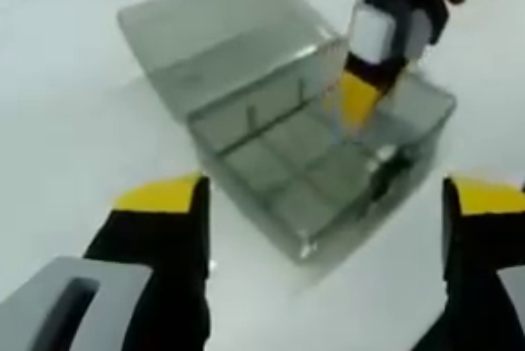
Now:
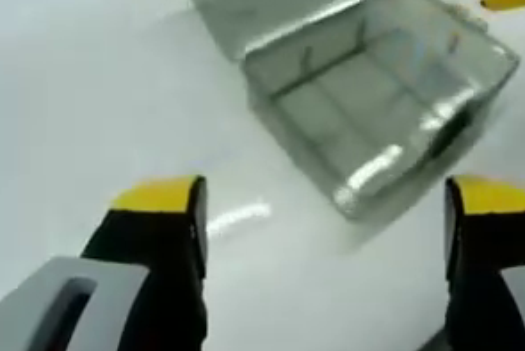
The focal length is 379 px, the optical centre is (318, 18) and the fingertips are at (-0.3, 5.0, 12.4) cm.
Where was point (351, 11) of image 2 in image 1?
[292, 69]
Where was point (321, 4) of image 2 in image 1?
[263, 65]
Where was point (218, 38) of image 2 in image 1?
[166, 103]
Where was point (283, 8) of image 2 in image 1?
[228, 72]
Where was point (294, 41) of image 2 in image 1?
[238, 99]
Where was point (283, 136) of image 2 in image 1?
[232, 190]
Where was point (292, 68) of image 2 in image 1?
[238, 127]
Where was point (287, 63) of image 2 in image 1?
[233, 121]
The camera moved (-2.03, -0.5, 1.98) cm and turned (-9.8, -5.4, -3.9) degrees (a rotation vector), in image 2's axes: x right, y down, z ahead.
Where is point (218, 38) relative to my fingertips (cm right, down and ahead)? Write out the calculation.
Same point in image 1: (166, 103)
Lens distortion: too large to triangulate
Estimated depth ≈ 24.3 cm
Right of the camera ≈ -6.6 cm
Down from the camera ≈ 1.3 cm
From the fingertips = (right, down, depth) - fingertips = (-6.6, 1.3, 24.3) - (-0.3, 5.0, 12.4) = (-6.3, -3.7, 11.9) cm
Between the fingers? no
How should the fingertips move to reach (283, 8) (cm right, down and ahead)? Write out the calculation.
Same point in image 1: (228, 72)
Lens distortion: too large to triangulate
Estimated depth ≈ 27.9 cm
Right of the camera = (x - centre x) × depth / focal length = (283 - 318) × 27.9 / 379 = -2.6 cm
Down from the camera = (y - centre y) × depth / focal length = (8 - 18) × 27.9 / 379 = -0.7 cm
From the fingertips = (right, down, depth) - fingertips = (-2.6, -0.7, 27.9) - (-0.3, 5.0, 12.4) = (-2.3, -5.7, 15.5) cm
Between the fingers? no
